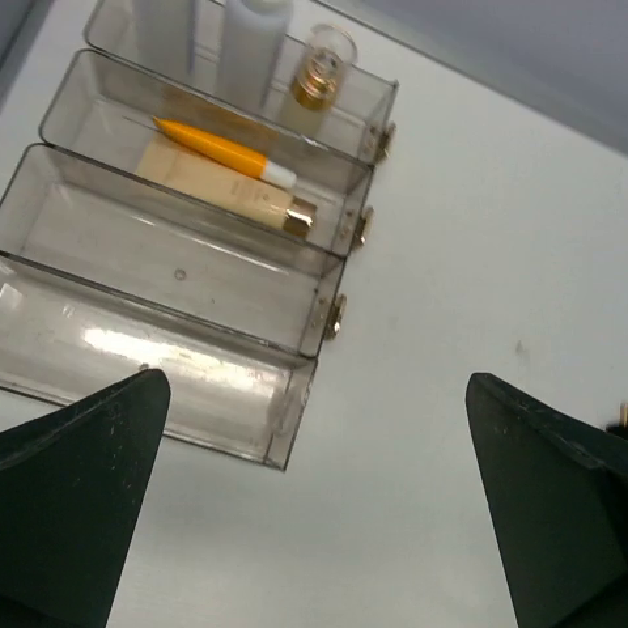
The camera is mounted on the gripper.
Lateral offset, tool tip to the beige tube at pixel (223, 190)?
A. right 3.3 in B. left 3.3 in
Answer: B
The beige tube at pixel (223, 190) — how far ahead of the fingertips along the approach axis?
A. 91.8 in B. 43.5 in C. 9.8 in D. 20.6 in
Answer: C
Camera-to-gold-capped vial range?
A. 14.0 in B. 6.8 in
Answer: A
Please tell me the depth of the orange tube at pixel (219, 144) as seen from the camera.
A. 15.6 in B. 7.5 in C. 67.9 in D. 32.5 in
Answer: A
which way to nudge the arm for the orange tube at pixel (219, 144), left or right
A. right B. left
Answer: B
With a tolerance of 0.7 in, is the gripper pointed at the gold-capped vial?
A. No B. Yes
Answer: A
